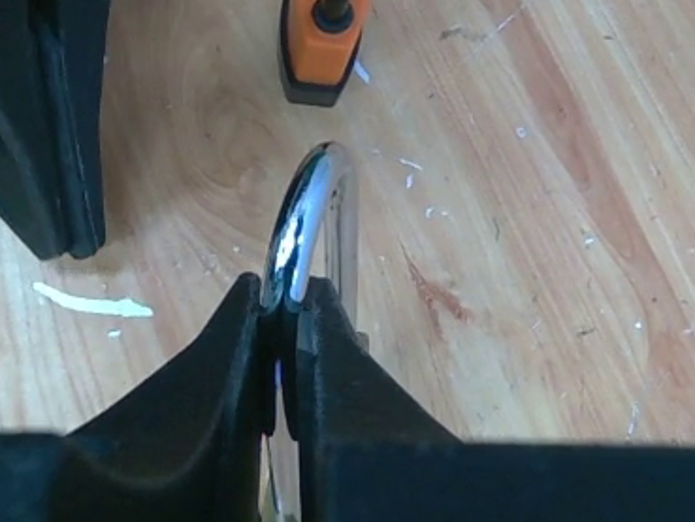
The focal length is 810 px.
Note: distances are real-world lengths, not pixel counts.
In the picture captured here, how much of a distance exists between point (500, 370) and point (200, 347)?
0.502 feet

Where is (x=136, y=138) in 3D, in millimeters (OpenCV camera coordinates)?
(-63, -37, 237)

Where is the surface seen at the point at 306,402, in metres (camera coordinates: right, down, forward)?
(-0.005, 0.015, 0.090)

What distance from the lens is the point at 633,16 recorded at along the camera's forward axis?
268 mm

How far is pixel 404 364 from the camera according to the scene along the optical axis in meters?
0.240

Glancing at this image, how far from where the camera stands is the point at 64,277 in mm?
229

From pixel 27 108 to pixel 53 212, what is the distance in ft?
0.108

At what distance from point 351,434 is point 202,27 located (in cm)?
19.3

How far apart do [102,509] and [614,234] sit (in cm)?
23.5

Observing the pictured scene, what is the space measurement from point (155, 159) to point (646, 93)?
15.9 cm

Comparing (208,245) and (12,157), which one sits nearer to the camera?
(12,157)

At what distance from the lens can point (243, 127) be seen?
24.3 cm

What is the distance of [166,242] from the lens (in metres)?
0.234

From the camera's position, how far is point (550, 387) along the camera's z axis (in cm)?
24.6

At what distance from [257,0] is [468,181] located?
0.087 m

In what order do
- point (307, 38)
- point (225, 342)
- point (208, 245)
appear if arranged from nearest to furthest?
point (225, 342), point (307, 38), point (208, 245)

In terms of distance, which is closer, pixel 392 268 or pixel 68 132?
pixel 68 132

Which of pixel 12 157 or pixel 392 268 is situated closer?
pixel 12 157

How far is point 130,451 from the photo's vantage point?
0.073 metres

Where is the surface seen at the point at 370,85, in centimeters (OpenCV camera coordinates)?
(0.7, -5.5, 25.0)

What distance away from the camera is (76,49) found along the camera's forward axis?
0.581ft

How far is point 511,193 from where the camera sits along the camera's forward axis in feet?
0.828

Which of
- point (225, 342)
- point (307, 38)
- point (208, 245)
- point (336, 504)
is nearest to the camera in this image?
point (336, 504)
